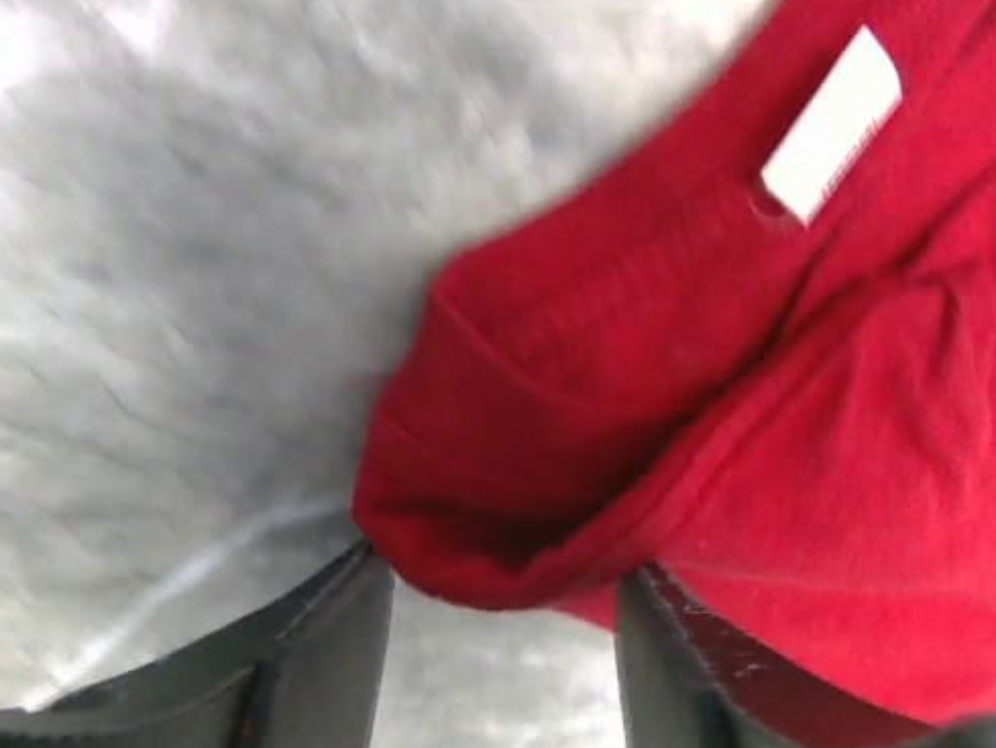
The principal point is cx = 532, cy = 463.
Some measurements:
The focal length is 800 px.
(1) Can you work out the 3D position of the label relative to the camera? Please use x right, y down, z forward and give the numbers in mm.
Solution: (54, -61, 130)
